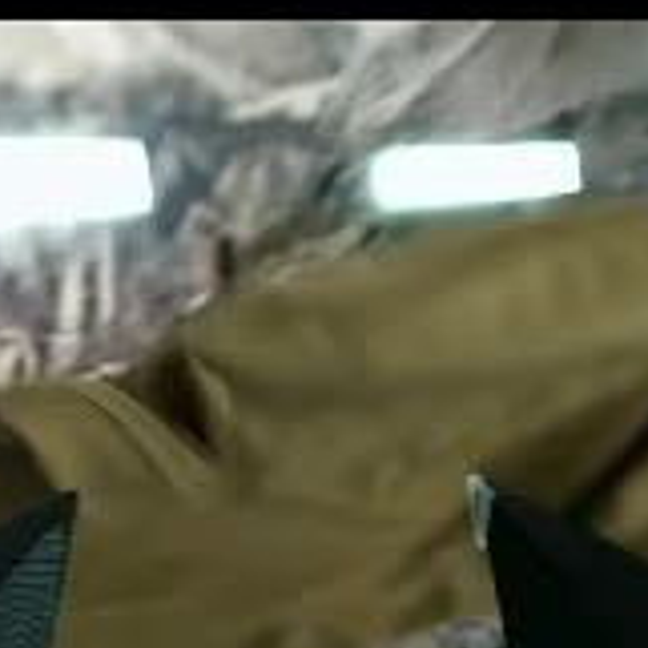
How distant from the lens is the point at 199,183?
1.320 ft

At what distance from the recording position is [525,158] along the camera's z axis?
0.546 meters

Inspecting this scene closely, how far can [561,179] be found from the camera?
56.7cm

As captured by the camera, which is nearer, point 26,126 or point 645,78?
point 26,126

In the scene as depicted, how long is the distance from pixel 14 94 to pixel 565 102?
336 millimetres

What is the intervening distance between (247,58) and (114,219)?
9.8cm

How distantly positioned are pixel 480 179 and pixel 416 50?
76 mm

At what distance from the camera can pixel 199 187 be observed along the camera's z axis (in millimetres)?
402

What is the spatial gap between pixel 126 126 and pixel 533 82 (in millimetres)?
264

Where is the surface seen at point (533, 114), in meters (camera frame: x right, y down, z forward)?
(0.116, -0.116, 0.551)

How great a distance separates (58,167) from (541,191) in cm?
29.4

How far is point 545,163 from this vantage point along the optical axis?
557 mm

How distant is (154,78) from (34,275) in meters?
0.096

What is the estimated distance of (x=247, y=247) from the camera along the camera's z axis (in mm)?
418

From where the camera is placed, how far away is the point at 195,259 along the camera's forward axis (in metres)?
0.400

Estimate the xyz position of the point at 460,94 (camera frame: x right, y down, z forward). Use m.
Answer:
(0.071, -0.119, 0.512)

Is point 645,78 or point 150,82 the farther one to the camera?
point 645,78

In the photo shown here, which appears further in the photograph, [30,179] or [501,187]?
[501,187]

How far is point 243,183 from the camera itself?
1.370ft

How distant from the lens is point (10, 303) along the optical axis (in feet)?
1.139

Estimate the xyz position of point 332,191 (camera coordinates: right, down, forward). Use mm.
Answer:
(4, -61, 451)
